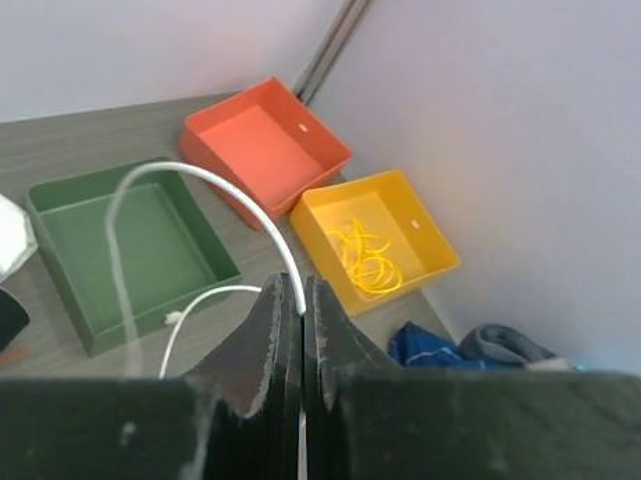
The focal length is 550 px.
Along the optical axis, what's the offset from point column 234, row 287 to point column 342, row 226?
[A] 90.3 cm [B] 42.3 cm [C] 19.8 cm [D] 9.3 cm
C
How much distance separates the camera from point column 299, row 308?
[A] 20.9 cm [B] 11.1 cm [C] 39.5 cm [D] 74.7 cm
B
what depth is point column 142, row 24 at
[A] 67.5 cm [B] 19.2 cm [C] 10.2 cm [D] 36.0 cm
A
